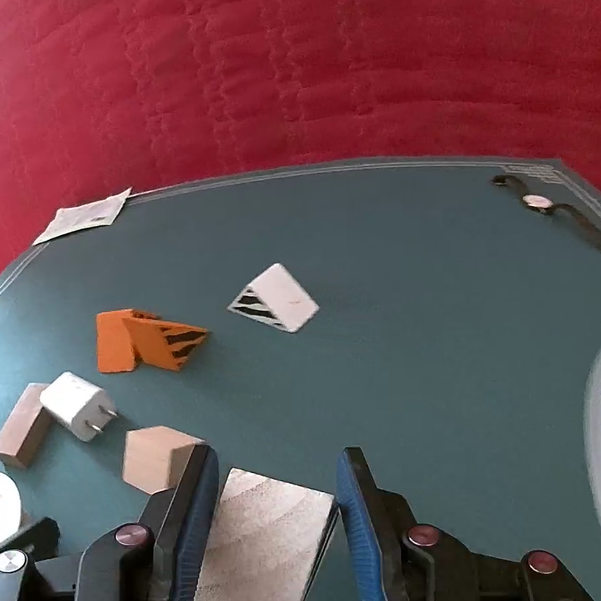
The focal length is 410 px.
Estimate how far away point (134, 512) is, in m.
0.178
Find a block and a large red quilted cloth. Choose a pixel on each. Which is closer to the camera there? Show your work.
Block: pixel (271, 299), depth: about 25.5 cm
Large red quilted cloth: pixel (86, 49), depth: about 43.5 cm
Depths: 25.5 < 43.5
Closer to the camera: block
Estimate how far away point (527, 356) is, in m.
0.204
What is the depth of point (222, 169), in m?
0.542
